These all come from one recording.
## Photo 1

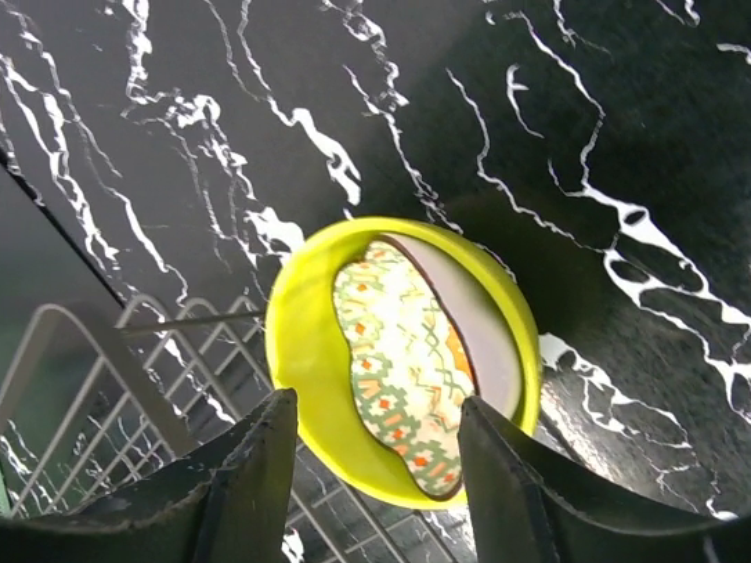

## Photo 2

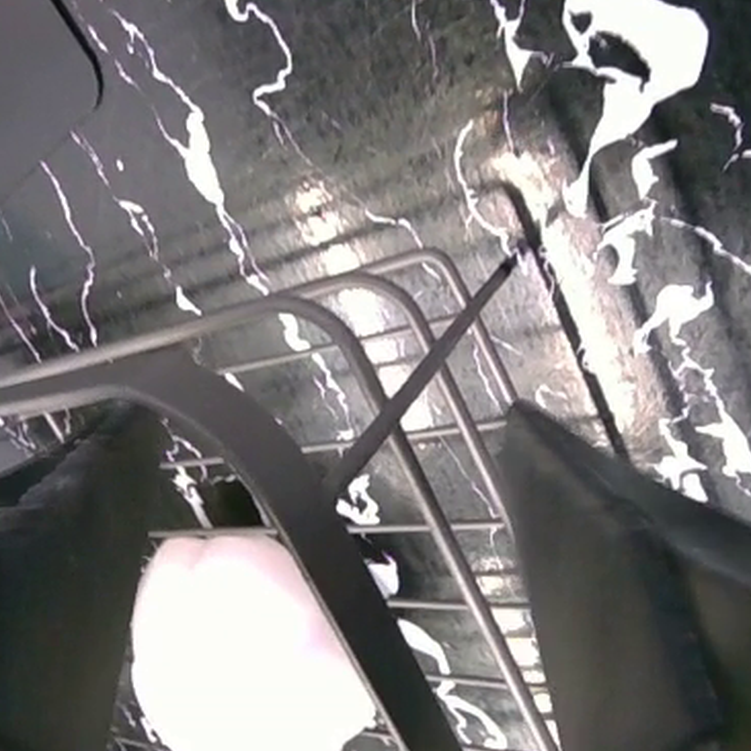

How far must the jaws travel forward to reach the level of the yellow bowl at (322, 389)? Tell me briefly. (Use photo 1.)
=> Around 52 millimeters to go.
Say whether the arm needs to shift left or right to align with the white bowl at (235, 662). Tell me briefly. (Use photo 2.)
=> I'd say left.
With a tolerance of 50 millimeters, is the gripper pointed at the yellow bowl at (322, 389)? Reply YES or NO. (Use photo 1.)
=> NO
